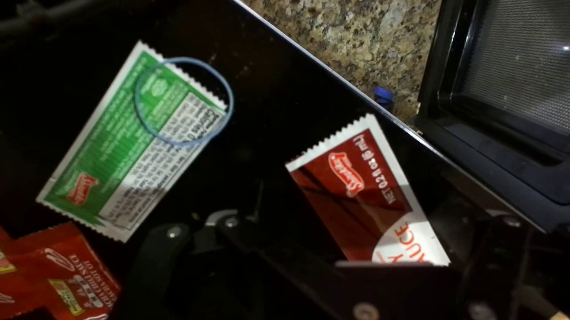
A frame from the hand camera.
Operator: What's the camera's distance to the spot at pixel (258, 306)? Write numbers in words.
Robot: ten centimetres
Operator: The spot at pixel (521, 114) further away than the spot at pixel (199, 86)?
Robot: yes
Operator: How much distance lies between the spot at pixel (199, 86) and the spot at pixel (521, 114), point to point? Write numbers in words.
Robot: twenty-six centimetres
Operator: How far off is the spot at pixel (545, 72) from whoever took this picture? Write numbers in words.
Robot: twenty-four centimetres
Operator: Let me check the distance from the spot at pixel (149, 70) to the spot at pixel (545, 72). Write numbers in words.
Robot: twenty-seven centimetres
